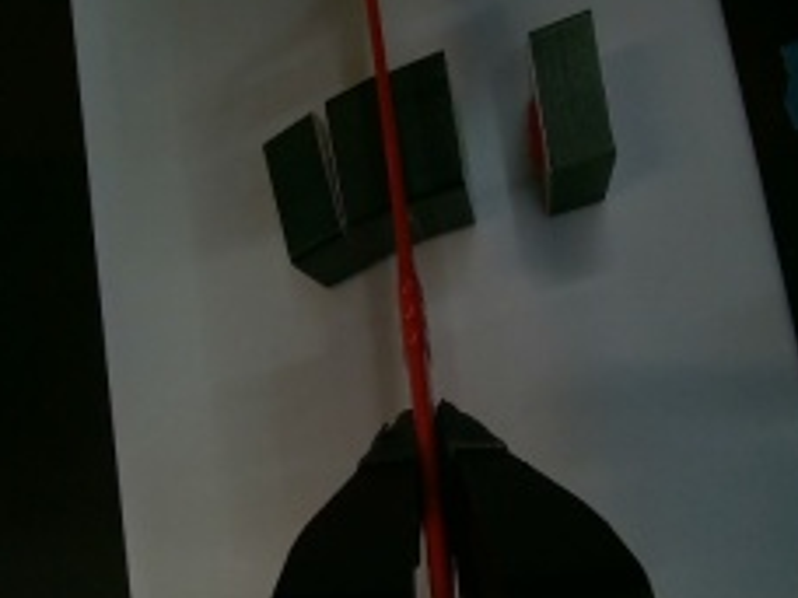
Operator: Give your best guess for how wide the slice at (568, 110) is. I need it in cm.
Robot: About 2.0 cm.
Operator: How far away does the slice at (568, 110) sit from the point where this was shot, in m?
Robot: About 0.171 m.
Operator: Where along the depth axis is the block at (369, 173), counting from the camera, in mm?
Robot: About 180 mm.
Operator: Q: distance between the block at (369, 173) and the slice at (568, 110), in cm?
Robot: About 6.5 cm.
